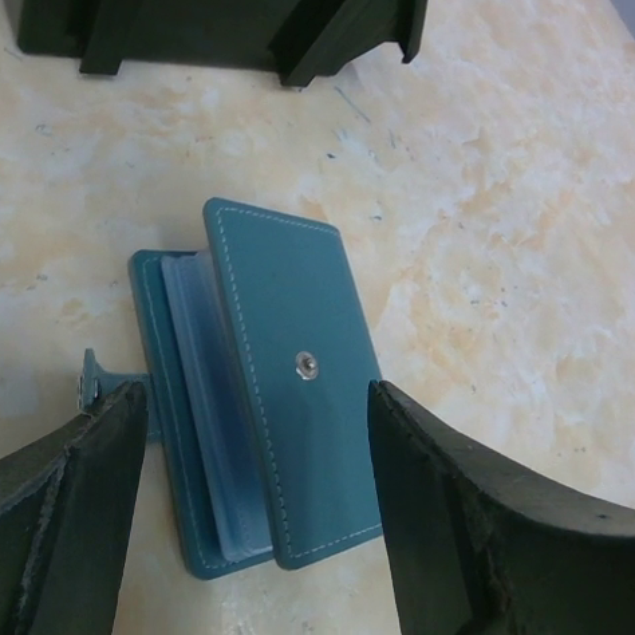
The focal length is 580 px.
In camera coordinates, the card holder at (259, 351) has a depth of 163 mm.
